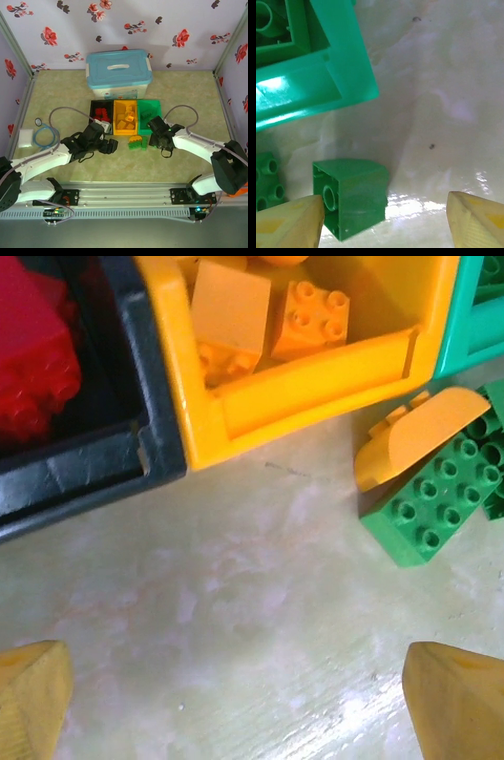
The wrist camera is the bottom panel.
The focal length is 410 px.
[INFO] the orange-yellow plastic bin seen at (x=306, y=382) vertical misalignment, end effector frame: up: 3.7 centimetres
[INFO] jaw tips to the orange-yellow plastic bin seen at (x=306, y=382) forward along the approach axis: 9.4 centimetres
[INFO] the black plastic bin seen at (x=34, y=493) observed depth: 13.2 centimetres
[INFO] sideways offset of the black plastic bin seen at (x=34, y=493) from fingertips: left: 6.6 centimetres
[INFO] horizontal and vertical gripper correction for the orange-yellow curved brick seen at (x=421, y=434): right: 7.9 centimetres; up: 1.3 centimetres
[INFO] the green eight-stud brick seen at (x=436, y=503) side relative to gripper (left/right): right
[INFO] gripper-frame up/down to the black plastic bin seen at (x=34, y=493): up: 1.2 centimetres
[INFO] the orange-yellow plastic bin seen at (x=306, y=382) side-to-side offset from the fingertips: right: 2.6 centimetres
